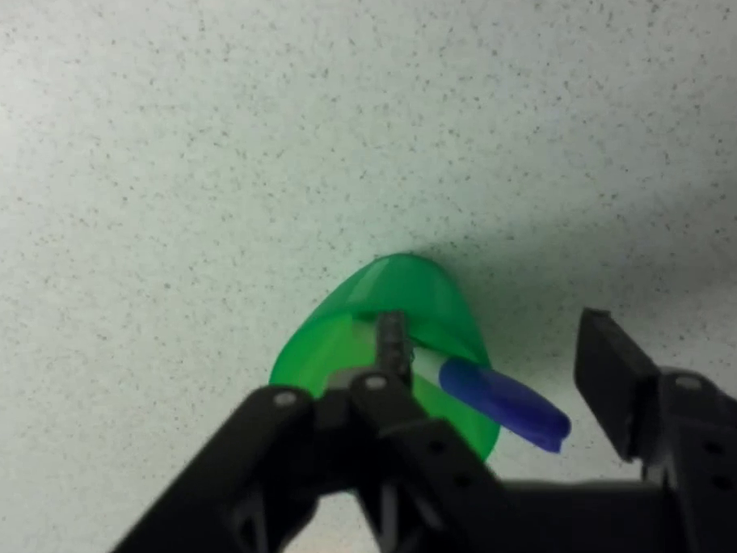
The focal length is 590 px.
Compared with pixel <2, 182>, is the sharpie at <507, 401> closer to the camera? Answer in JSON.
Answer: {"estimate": true}
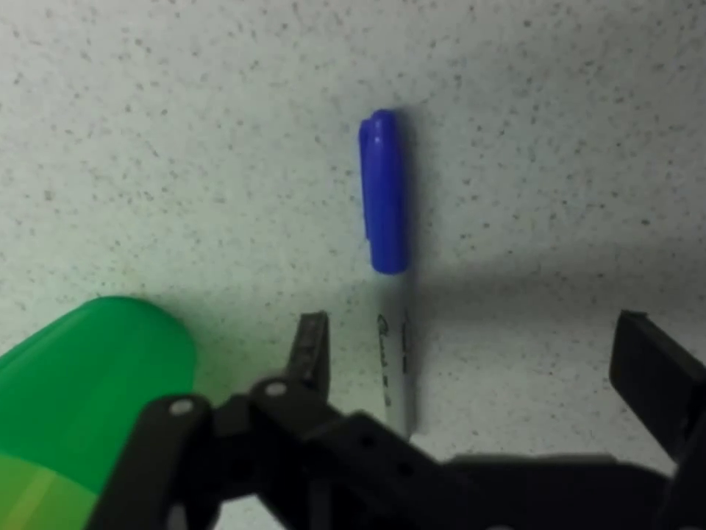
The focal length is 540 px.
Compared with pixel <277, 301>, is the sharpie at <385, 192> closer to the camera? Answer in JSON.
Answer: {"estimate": true}
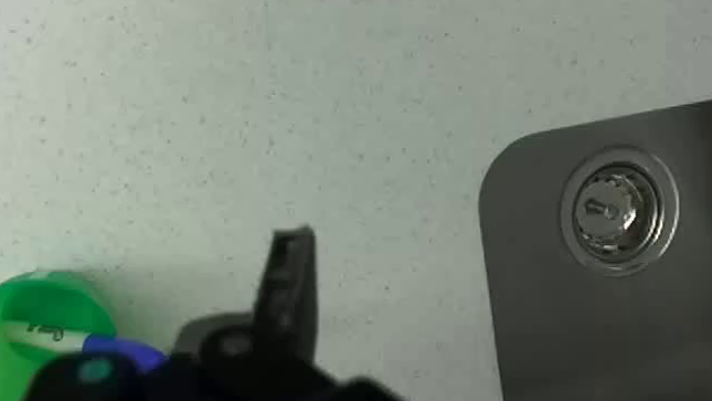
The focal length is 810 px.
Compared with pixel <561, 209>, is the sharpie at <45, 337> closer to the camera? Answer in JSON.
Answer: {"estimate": true}
